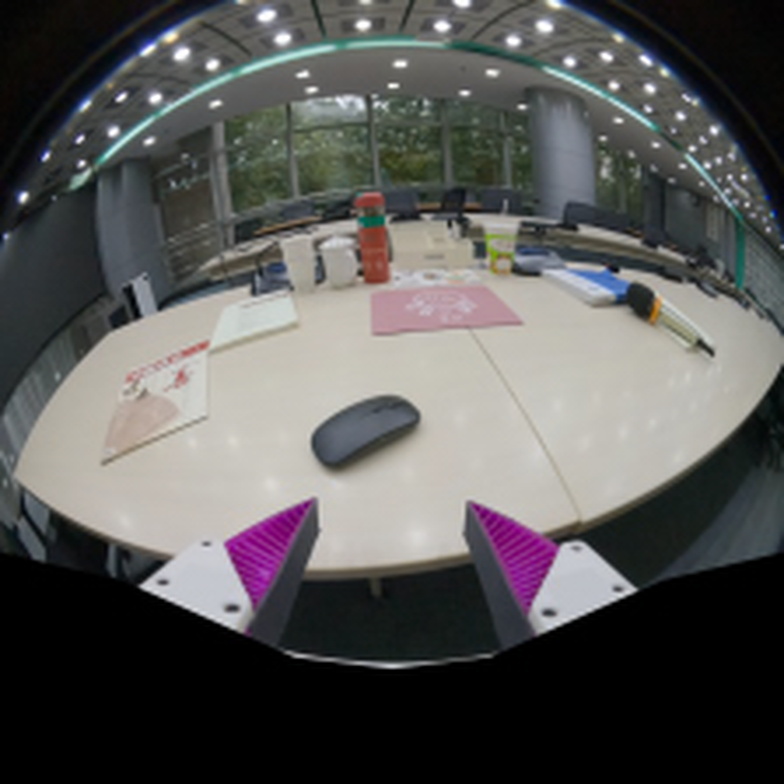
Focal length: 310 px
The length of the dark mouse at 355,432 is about 4 inches.
